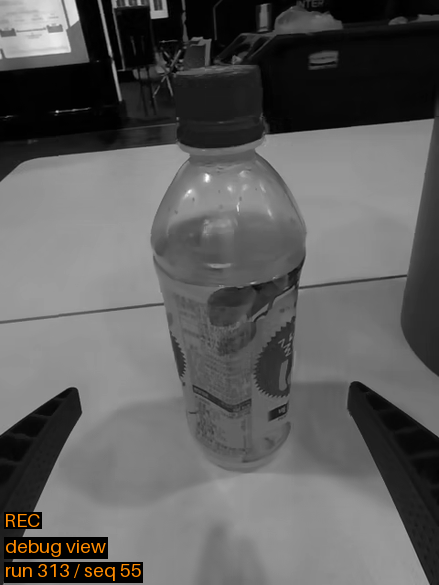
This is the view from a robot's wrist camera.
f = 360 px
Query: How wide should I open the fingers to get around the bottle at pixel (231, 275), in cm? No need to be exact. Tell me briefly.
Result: Around 6 cm across.
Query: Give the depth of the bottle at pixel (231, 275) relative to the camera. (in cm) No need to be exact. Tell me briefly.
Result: Close to 14 cm.
